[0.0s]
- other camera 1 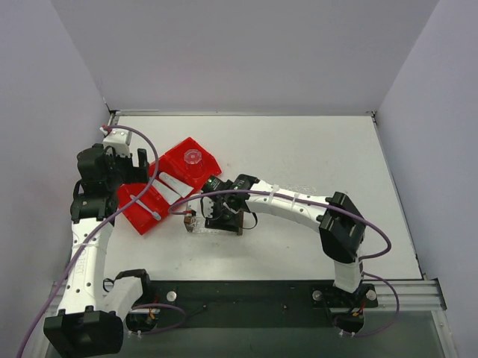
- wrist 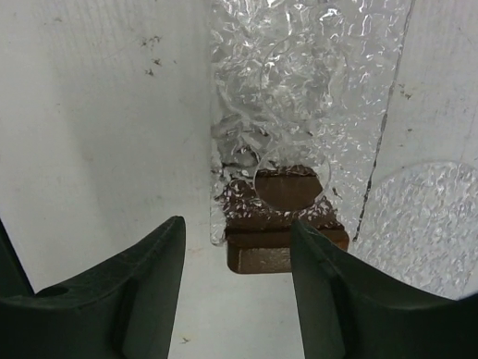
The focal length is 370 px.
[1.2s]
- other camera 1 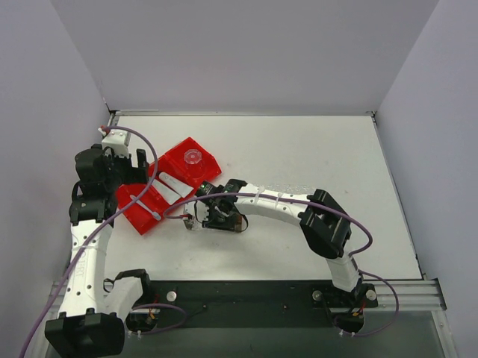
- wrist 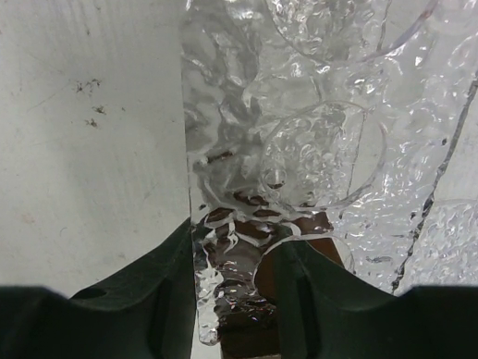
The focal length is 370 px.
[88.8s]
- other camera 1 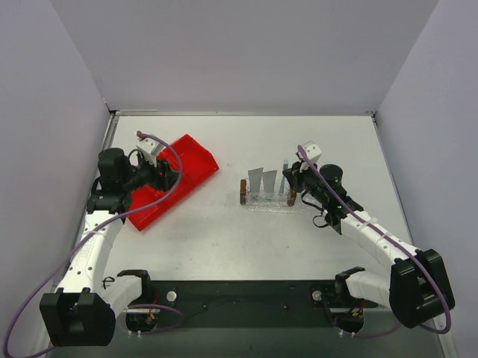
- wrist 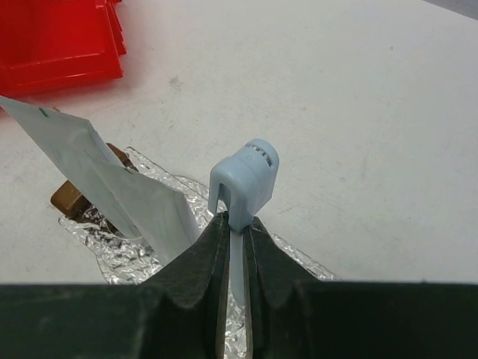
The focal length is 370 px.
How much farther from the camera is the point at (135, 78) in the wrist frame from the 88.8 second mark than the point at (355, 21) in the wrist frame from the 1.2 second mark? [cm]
26.3 centimetres
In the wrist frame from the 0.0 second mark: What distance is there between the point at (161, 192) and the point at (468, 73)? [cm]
20.5 centimetres
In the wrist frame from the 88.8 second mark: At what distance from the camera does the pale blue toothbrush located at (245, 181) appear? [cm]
12.3 centimetres
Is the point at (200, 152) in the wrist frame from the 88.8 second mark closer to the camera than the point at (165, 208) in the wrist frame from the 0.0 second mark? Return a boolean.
False
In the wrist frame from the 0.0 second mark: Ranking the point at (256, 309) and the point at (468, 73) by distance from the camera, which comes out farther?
The point at (256, 309)
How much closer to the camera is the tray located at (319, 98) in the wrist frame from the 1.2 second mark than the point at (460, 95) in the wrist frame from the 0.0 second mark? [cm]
8.7 centimetres
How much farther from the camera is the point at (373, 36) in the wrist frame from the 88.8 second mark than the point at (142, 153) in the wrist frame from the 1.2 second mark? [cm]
24.3 centimetres
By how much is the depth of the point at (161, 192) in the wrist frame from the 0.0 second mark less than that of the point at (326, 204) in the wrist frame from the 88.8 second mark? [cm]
8.5 centimetres
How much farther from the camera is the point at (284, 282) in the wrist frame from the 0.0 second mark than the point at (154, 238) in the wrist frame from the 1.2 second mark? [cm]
9.3 centimetres
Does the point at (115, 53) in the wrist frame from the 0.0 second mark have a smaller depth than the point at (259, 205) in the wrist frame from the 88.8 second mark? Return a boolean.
False
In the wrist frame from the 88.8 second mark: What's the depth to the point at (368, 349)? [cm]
3.0 centimetres
